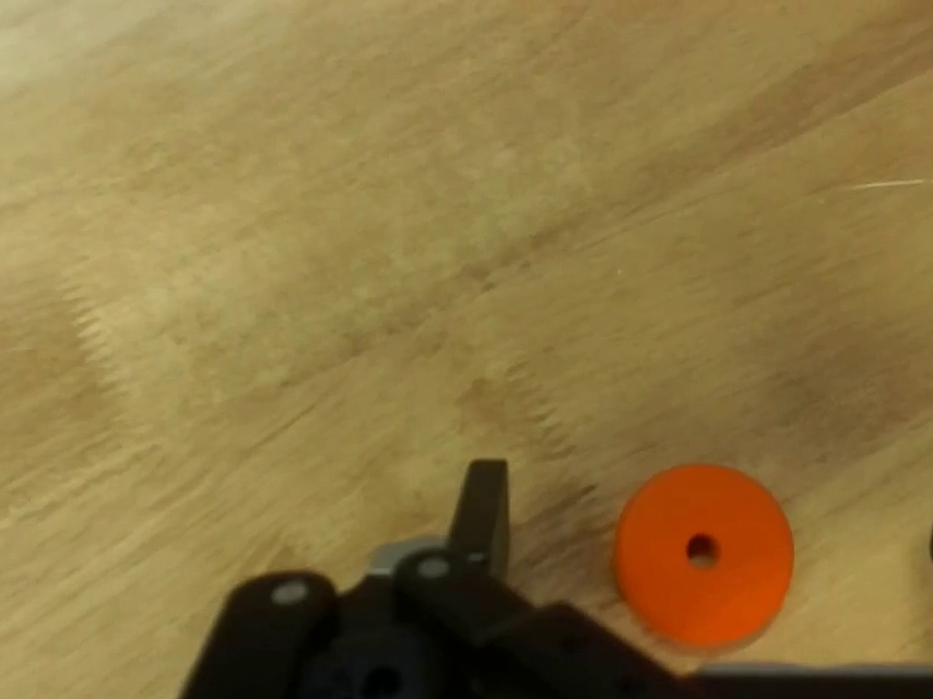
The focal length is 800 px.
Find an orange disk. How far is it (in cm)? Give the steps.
Pixel: (705, 544)
Opposite edges: (704, 464), (704, 647)
Apparent size = 647 - 464 = 183 px
Physical size ~ 3.7 cm
Distance = focal length * physical size / apparent size = 800 * 3.7 / 183 = 16.2 cm
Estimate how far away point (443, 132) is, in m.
0.20
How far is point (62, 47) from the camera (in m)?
0.20
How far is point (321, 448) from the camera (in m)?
0.18
